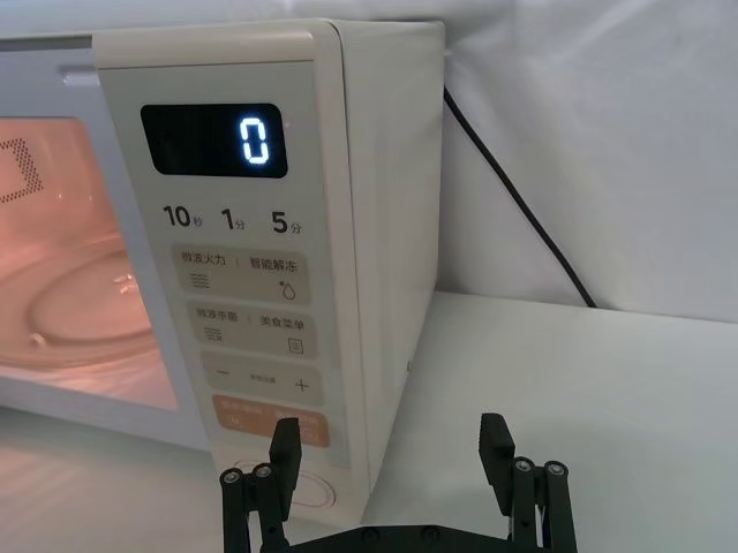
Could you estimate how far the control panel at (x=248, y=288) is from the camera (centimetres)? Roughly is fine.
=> 18 centimetres
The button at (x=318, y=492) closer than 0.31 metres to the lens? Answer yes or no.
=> yes
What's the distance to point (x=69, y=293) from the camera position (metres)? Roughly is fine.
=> 0.41 metres
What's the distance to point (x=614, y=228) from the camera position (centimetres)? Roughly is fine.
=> 40 centimetres
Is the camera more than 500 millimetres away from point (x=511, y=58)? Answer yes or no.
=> no
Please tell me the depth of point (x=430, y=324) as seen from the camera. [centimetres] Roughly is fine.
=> 44 centimetres
